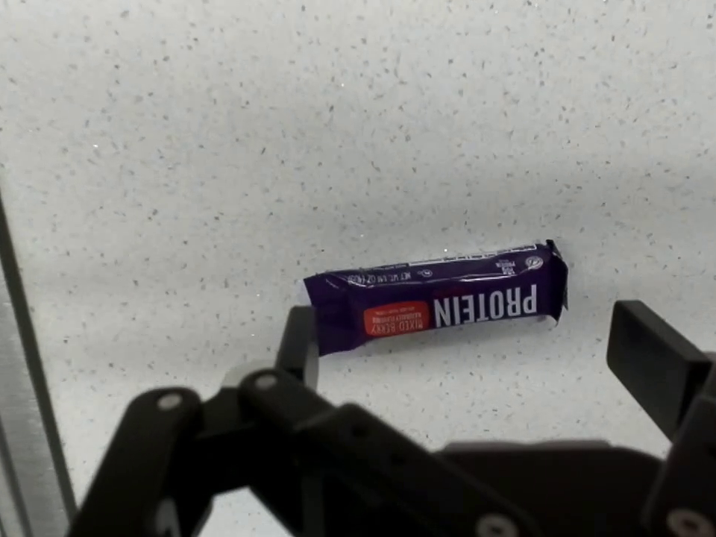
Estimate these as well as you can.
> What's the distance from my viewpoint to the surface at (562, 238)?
30.3 centimeters
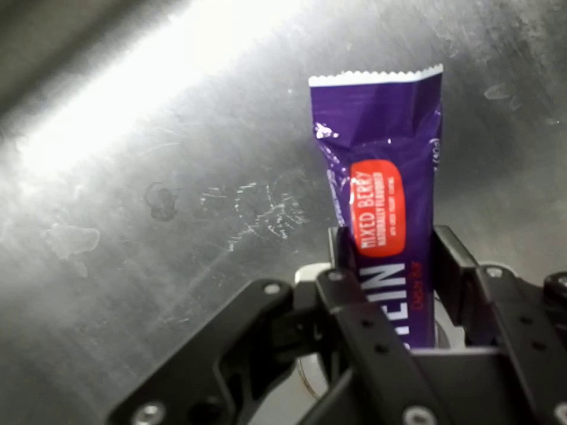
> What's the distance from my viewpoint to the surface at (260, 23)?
21.8 centimeters
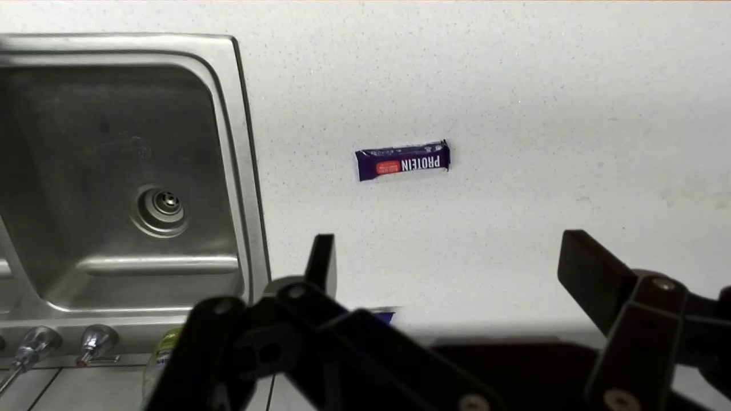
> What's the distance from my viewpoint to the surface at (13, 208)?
68.6 centimeters
